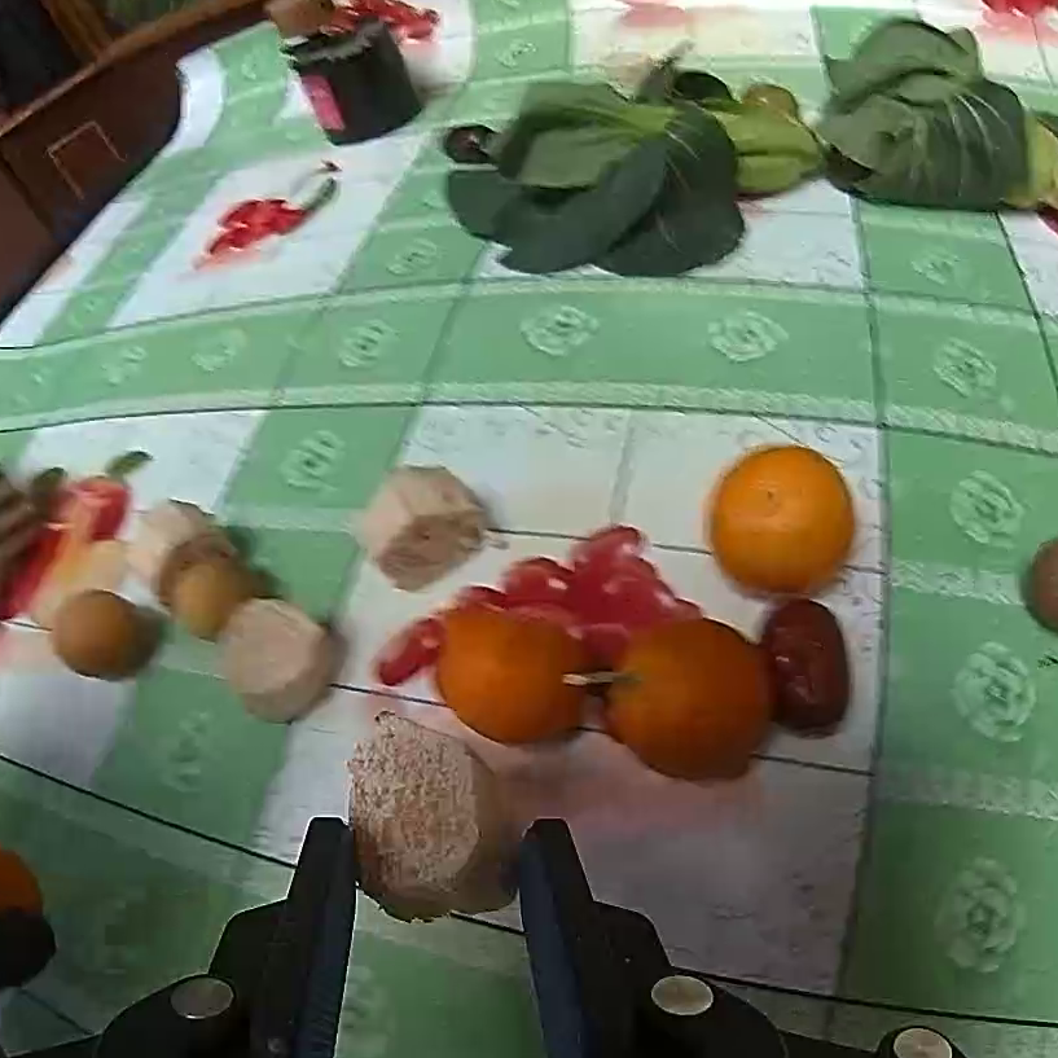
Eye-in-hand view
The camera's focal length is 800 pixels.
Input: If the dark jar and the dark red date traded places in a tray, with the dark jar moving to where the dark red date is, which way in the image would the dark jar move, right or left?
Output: Right
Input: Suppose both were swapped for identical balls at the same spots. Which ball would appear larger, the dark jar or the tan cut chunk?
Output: The tan cut chunk
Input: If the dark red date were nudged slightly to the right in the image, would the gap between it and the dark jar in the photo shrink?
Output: No
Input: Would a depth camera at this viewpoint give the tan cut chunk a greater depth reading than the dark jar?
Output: No
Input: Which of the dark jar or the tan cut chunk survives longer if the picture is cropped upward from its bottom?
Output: The dark jar
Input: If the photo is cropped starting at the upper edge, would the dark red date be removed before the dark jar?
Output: No
